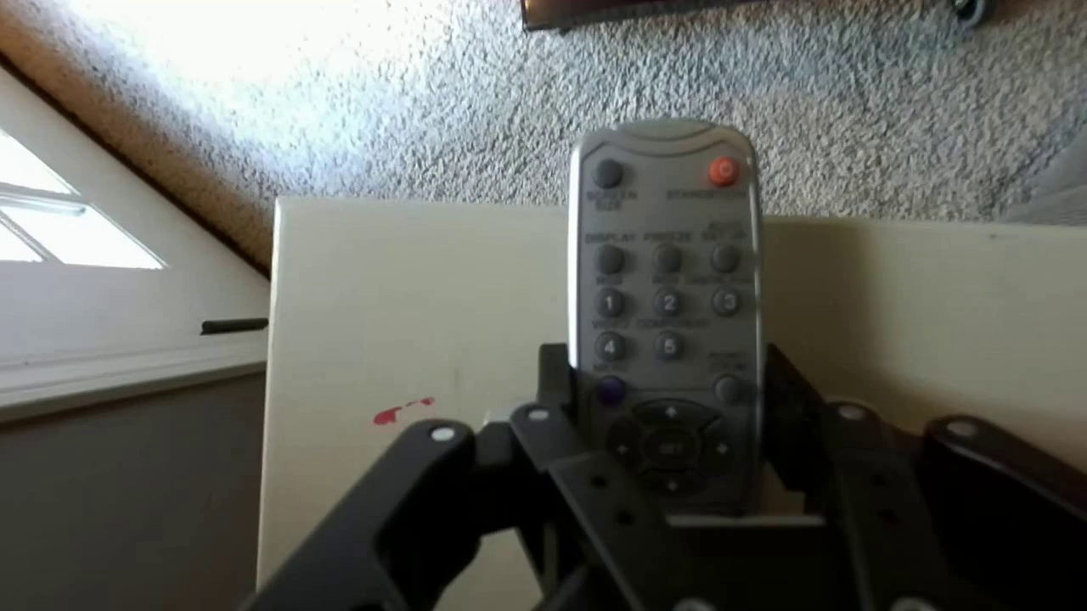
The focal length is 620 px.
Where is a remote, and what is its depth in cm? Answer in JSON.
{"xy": [666, 217], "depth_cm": 14.7}
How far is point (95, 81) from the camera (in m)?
1.096
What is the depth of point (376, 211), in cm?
19.0
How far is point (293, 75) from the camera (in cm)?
102.7
